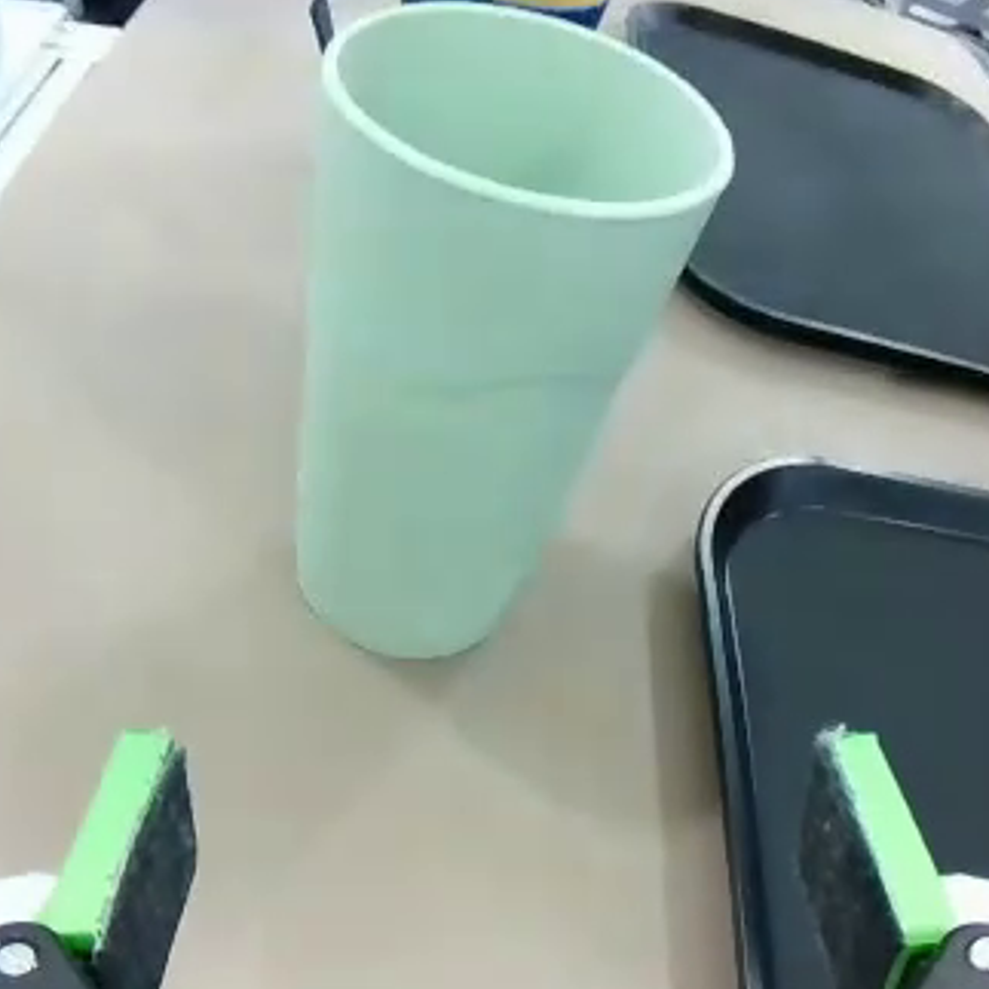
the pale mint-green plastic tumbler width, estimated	7.2 centimetres.
